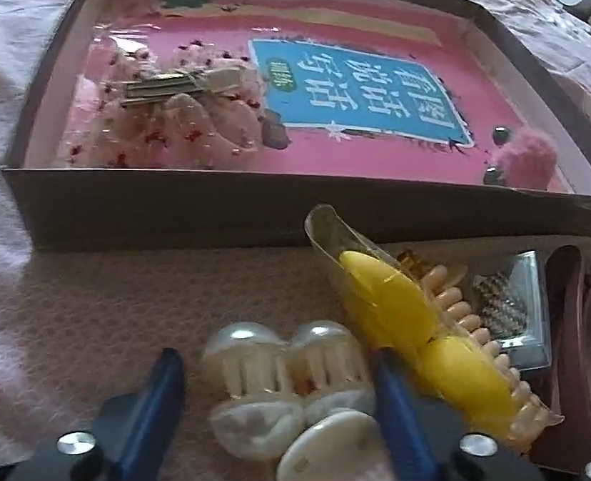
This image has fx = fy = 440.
What is the depth value of the surface at [492, 447]? (in metres) Return JSON.

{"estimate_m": 0.074}

How big is the depth gap between the surface at [493, 81] and the surface at [517, 223]? (in metres) Return JSON.

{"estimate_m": 0.126}

Which is the more distant of the surface at [340, 80] and the surface at [61, 150]? Return JSON.

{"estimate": "surface at [340, 80]"}

What distance separates the surface at [172, 194] from the surface at [422, 478]? (in metres) Return JSON.

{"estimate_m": 0.100}

